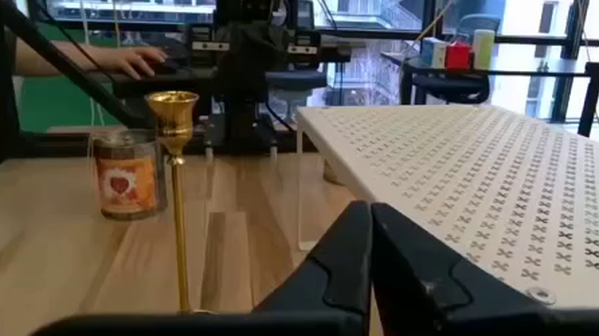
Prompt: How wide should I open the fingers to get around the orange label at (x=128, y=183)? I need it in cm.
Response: Somewhere near 6.0 centimetres.

